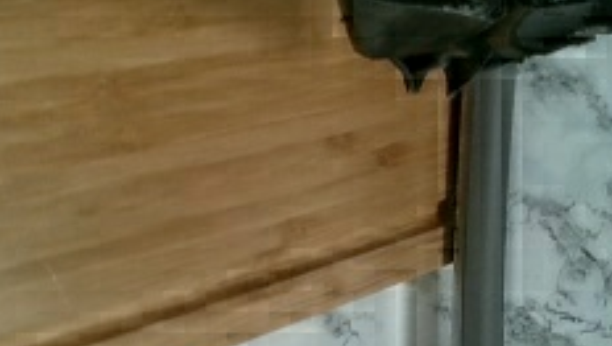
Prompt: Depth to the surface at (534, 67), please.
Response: The surface at (534, 67) appears at a camera distance of 13.2 inches.

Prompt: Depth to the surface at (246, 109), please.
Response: The surface at (246, 109) appears at a camera distance of 9.3 inches.

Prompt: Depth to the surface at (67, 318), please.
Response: The surface at (67, 318) appears at a camera distance of 8.1 inches.

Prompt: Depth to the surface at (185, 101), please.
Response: The surface at (185, 101) appears at a camera distance of 8.8 inches.

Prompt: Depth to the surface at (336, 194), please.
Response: The surface at (336, 194) appears at a camera distance of 10.0 inches.

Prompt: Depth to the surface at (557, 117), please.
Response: The surface at (557, 117) appears at a camera distance of 13.6 inches.

